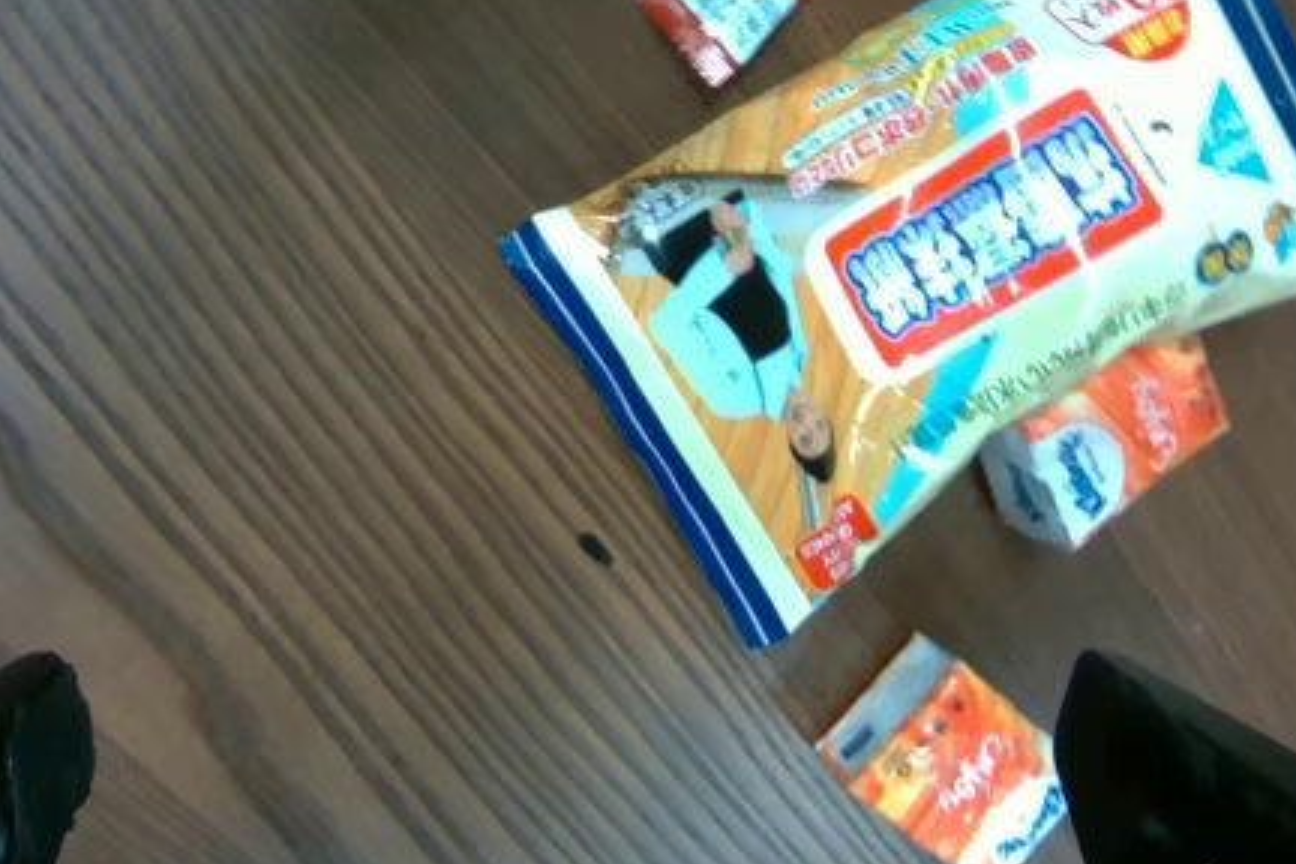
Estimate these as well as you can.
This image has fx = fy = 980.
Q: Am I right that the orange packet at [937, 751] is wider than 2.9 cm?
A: Yes.
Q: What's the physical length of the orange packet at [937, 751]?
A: The longest measurement of the orange packet at [937, 751] is around 7.1 cm.
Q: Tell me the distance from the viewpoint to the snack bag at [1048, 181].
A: In this image, the depth of the snack bag at [1048, 181] is roughly 25.8 cm.
